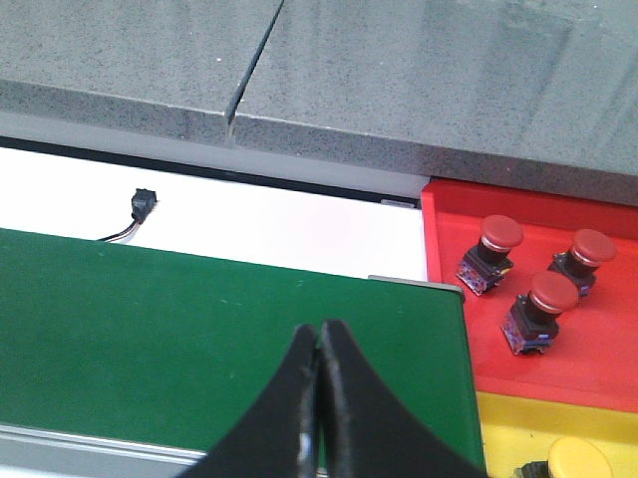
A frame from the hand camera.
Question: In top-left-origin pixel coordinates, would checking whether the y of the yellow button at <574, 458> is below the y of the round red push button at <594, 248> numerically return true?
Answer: no

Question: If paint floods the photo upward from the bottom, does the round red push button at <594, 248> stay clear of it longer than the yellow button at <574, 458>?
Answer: yes

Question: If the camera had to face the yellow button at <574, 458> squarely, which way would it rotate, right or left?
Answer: right

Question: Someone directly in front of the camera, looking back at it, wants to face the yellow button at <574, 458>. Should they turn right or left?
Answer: left

